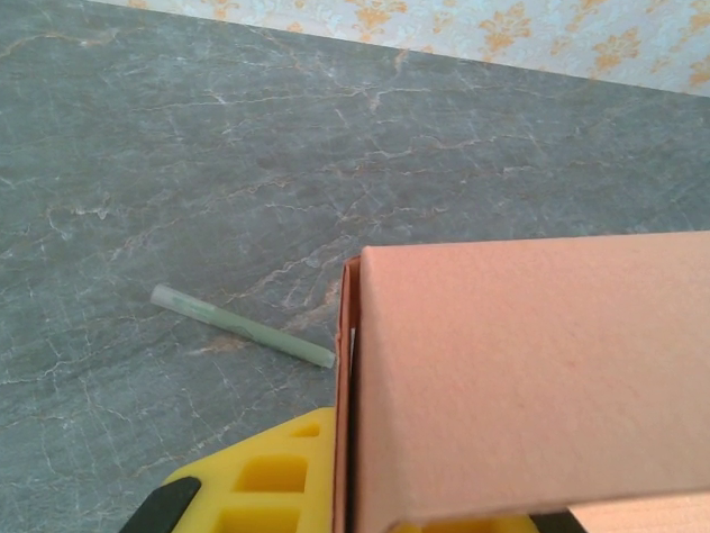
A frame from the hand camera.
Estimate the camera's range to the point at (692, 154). 0.511 metres
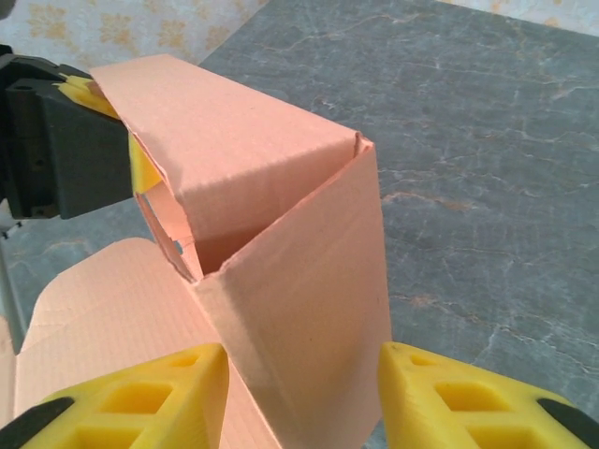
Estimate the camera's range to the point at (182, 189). 0.063 metres
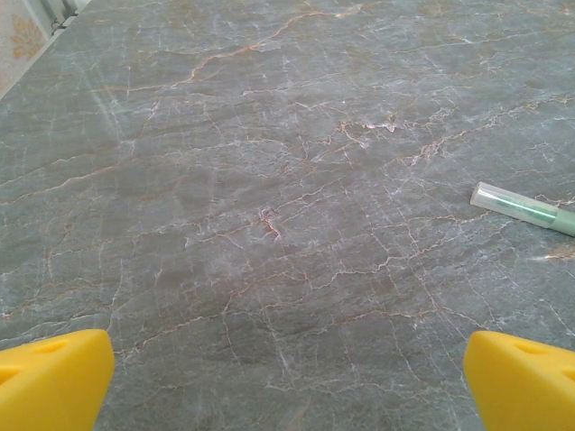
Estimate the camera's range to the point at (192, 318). 0.164 metres
